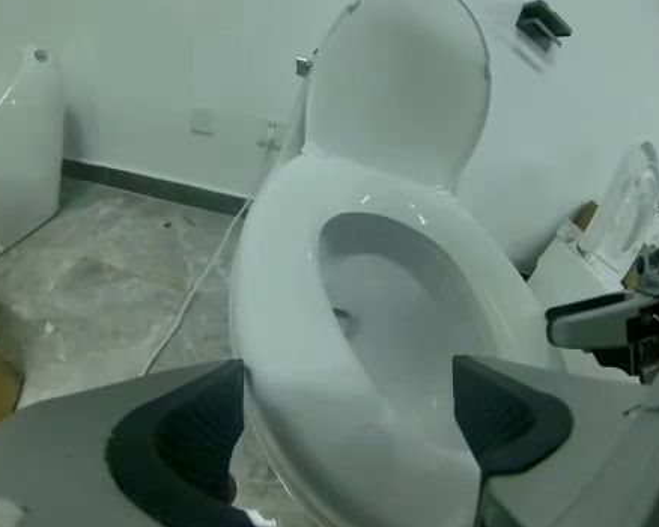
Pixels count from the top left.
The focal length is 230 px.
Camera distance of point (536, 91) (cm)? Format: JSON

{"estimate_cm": 47.5}

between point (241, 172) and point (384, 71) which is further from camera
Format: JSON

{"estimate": "point (241, 172)"}

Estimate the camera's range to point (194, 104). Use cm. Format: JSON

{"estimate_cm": 57.7}

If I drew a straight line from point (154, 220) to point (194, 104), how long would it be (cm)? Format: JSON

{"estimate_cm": 42.4}

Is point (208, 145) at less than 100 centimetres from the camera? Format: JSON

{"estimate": true}

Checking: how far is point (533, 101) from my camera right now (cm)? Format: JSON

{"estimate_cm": 50.2}

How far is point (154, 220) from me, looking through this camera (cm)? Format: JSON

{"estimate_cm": 69.9}

